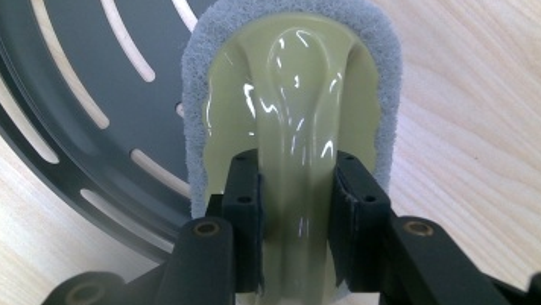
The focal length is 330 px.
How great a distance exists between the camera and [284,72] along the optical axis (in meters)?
0.092

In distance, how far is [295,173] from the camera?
92mm

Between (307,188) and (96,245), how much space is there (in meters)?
0.172

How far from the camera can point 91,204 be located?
0.177 meters

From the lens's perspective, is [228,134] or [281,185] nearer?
[281,185]

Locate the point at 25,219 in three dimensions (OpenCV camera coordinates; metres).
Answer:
(-0.155, 0.042, 0.201)

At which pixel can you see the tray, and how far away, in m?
(63, 59), 0.198 m

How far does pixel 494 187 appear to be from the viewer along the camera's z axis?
0.704 feet

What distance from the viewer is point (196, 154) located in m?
0.125

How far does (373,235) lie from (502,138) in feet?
0.605

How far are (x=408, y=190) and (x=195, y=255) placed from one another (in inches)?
7.12

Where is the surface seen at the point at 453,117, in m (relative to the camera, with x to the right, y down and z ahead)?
(0.115, -0.022, 0.210)

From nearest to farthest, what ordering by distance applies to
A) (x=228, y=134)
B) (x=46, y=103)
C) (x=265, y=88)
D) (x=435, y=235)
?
(x=435, y=235) → (x=265, y=88) → (x=228, y=134) → (x=46, y=103)

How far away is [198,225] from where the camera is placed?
7.3 cm

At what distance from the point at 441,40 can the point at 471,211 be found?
0.364 ft

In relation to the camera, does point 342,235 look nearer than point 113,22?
Yes

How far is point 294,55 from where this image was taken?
0.092 meters

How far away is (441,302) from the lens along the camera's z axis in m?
0.051
